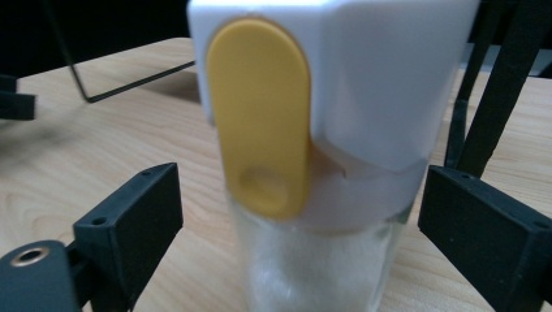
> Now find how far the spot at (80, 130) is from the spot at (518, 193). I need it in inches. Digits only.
15.5
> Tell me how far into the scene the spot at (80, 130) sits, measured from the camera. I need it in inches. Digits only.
11.8
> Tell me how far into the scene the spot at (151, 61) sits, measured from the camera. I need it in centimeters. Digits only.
50.6
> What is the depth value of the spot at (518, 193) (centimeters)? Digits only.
19.3
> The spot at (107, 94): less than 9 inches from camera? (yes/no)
no
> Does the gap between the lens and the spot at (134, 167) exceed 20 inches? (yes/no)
no
